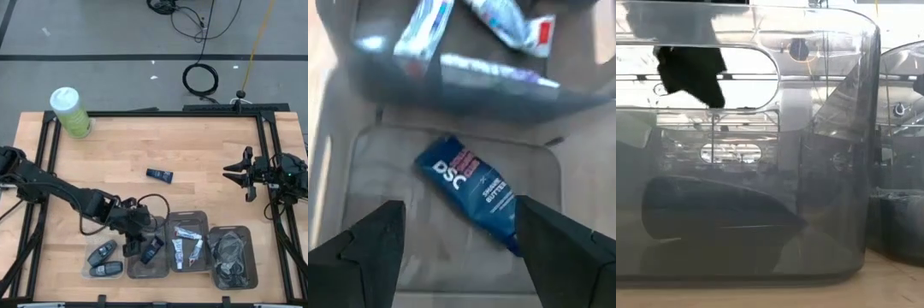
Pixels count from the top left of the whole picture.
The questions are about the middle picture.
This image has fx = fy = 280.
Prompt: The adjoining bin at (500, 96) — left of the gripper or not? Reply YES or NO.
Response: NO

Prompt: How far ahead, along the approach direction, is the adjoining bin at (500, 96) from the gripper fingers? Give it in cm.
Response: about 7.6 cm

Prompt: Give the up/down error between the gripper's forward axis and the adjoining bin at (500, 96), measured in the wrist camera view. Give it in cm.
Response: up 3.2 cm

